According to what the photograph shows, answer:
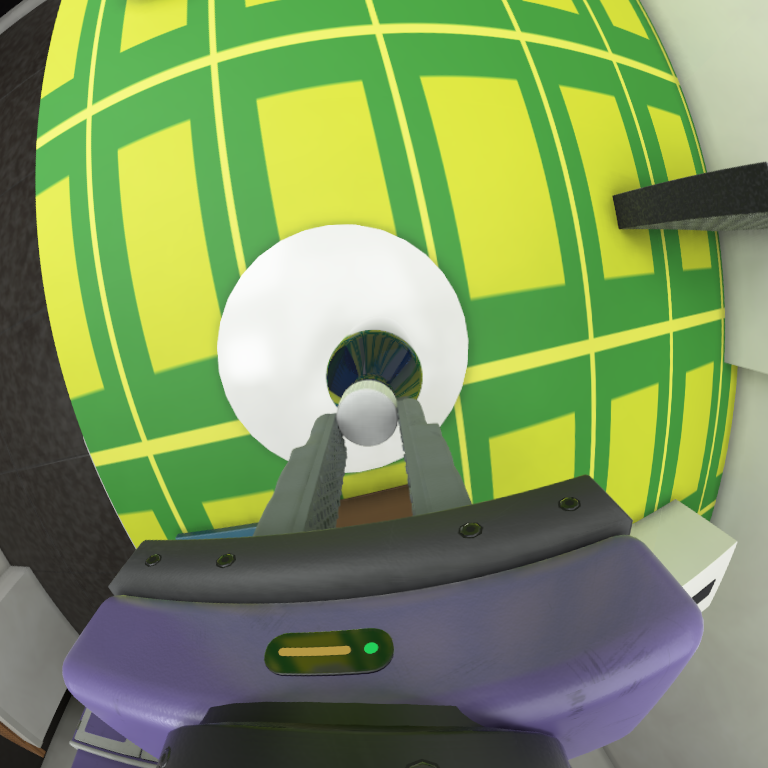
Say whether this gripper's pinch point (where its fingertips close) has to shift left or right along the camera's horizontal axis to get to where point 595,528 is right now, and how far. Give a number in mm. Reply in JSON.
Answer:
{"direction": "right", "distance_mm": 45}

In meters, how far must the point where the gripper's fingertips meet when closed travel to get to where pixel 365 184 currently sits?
0.297

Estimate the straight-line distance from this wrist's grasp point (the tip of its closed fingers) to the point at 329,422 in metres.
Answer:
0.025

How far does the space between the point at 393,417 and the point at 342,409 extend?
24 mm

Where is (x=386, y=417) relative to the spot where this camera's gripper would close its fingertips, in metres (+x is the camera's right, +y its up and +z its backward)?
(0.008, 0.007, 0.011)

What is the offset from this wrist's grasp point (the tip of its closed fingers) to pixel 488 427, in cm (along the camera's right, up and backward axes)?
(13.8, -3.2, -26.1)

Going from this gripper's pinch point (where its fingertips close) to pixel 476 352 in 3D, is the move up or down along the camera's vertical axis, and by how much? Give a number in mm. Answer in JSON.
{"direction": "up", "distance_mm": 59}

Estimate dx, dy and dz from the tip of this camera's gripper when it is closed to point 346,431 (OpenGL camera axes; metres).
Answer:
(-0.012, -0.001, 0.009)

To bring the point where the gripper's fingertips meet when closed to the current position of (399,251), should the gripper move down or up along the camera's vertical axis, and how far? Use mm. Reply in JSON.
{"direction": "up", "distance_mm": 162}

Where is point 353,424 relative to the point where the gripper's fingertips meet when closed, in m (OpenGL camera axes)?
(-0.008, 0.003, 0.010)

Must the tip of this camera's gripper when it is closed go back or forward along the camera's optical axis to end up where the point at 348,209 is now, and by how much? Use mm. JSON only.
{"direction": "forward", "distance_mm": 178}

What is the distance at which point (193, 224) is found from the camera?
1.118 feet

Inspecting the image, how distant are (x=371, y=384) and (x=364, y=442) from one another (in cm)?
2.9

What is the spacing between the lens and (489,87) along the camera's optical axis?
343 mm

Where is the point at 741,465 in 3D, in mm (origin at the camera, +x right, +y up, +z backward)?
(791, -180, -519)

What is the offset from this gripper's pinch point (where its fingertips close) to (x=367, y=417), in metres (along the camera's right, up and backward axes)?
(-0.001, 0.007, 0.011)

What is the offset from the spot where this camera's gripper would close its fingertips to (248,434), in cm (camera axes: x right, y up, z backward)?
(-15.2, -3.6, -22.0)

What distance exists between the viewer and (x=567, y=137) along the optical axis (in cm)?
36.9

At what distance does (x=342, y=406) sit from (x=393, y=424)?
1.01 inches

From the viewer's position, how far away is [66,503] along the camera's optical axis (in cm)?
113.7
